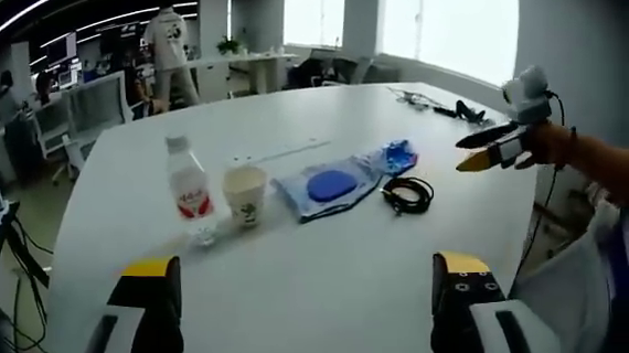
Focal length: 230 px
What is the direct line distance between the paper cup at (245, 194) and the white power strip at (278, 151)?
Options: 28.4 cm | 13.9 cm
28.4 cm
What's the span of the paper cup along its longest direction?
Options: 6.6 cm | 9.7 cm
9.7 cm
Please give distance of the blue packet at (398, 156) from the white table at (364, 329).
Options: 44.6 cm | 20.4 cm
44.6 cm
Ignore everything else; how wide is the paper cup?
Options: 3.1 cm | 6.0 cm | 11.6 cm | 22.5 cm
6.0 cm
